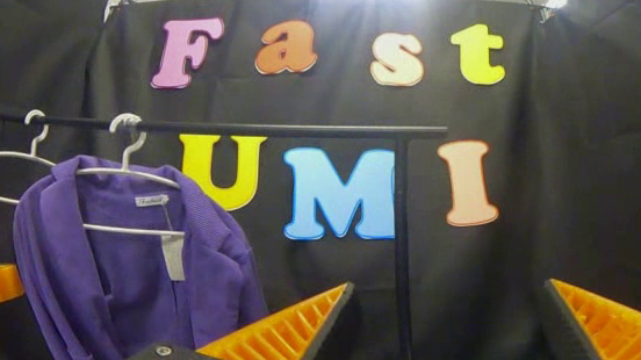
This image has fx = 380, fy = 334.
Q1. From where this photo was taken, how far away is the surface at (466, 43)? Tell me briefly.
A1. About 1.181 meters.

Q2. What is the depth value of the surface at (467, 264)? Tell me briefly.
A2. About 1.052 meters from the camera.

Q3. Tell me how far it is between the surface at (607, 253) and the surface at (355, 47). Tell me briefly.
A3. Just about 1.089 meters.

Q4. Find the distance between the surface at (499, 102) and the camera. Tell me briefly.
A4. Looks like 1.123 meters.

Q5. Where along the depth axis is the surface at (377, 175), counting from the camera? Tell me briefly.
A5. About 1.137 meters.

